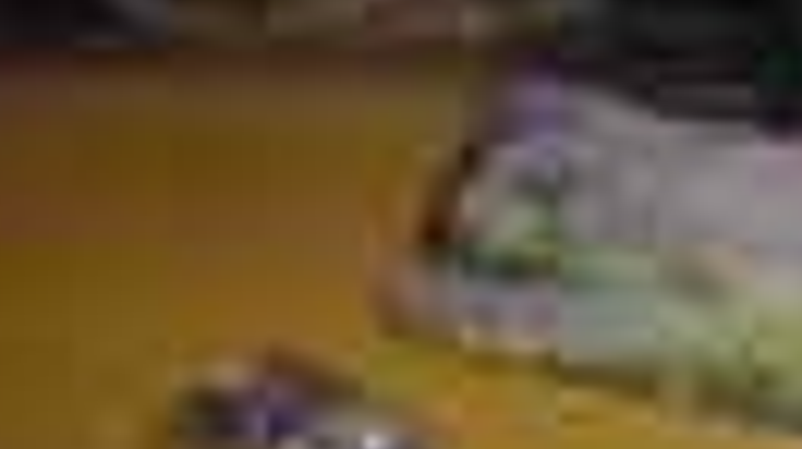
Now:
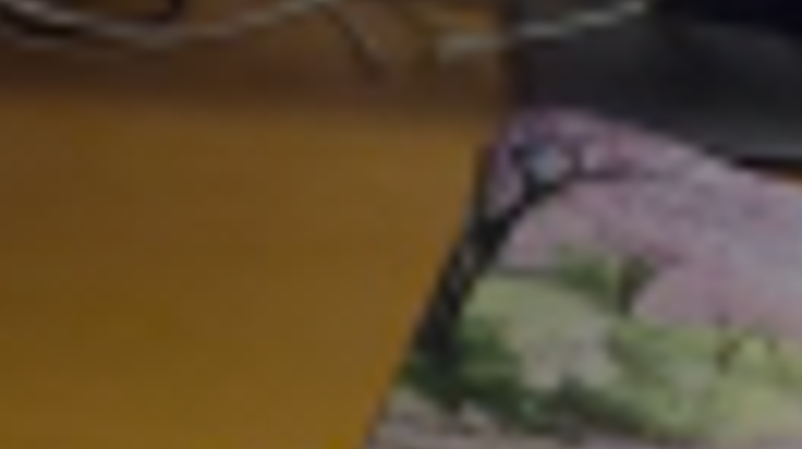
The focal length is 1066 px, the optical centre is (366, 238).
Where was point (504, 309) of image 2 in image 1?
[475, 207]
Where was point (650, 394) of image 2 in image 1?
[561, 257]
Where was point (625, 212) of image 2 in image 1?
[565, 144]
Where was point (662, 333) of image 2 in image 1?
[574, 222]
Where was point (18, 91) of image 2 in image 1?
[157, 70]
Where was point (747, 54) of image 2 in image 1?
[675, 29]
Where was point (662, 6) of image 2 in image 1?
out of view
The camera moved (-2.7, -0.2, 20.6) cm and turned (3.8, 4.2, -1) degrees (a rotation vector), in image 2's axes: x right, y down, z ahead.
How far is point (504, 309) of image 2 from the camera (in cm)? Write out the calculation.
Match in image 1: (475, 207)
Lens distortion: small
With the camera's turn undone = (475, 207) rotated by (-3.8, -4.2, 1) degrees = (396, 279)
Parallax in x = 396 − 504 = -108 px
Pixels from centre = 396 − 366 = 30 px
Depth = (focal length × move right − pixels from centre × move ahead) / parallax = (1066 × (-2.7) − 30 × 20.6) / (-108) = (-2878.2 − 618) / (-108) = -3496.2 / (-108) = 32.4 cm
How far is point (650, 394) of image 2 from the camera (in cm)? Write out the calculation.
Match in image 1: (561, 257)
Lens distortion: too large to triangulate
Depth ≈ 29.5 cm
